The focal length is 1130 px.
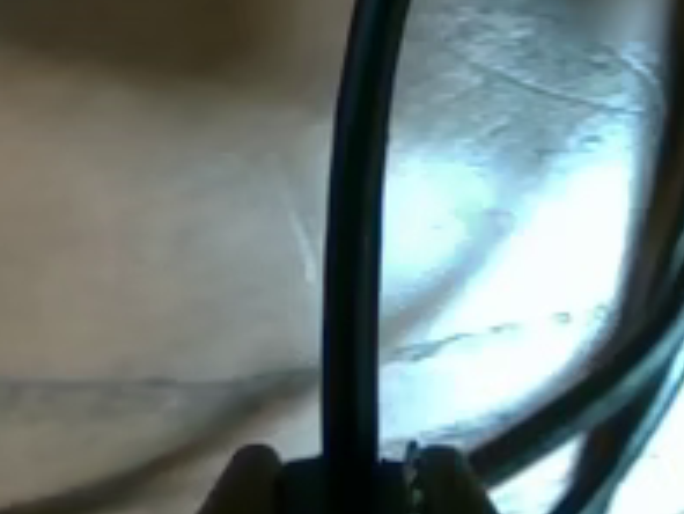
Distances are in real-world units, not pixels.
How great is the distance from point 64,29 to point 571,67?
0.198ft

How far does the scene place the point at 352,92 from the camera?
0.129 metres

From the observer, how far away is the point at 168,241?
144 mm

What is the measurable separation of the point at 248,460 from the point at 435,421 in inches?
2.62

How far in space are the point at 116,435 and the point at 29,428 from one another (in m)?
0.012

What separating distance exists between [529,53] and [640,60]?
0.043 ft

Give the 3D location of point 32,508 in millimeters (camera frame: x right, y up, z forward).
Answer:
(-43, -35, 163)

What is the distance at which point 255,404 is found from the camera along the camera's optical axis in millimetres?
154

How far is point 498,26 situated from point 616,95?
17mm

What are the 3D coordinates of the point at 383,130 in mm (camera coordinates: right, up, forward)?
(5, 15, 132)

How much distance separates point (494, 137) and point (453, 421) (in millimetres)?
41

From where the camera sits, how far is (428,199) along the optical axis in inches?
5.51

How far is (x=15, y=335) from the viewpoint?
0.494 feet

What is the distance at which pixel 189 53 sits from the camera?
0.133m

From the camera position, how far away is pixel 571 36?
0.426ft

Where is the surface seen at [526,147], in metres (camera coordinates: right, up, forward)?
(0.022, 0.013, 0.136)

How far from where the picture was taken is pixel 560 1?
0.128m

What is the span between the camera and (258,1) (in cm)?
13.0

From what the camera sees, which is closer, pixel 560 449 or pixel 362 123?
pixel 362 123
